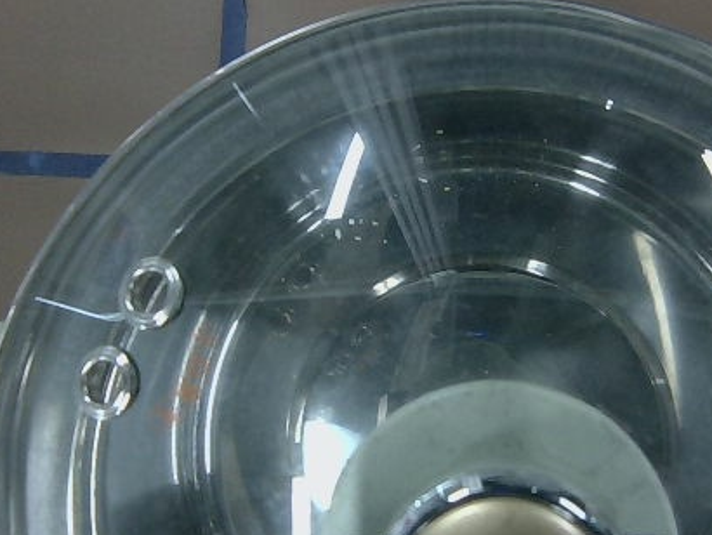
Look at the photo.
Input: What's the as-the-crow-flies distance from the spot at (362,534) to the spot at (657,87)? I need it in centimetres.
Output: 11.6
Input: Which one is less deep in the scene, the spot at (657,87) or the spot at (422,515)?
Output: spot at (422,515)
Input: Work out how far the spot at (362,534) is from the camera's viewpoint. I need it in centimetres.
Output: 15.1
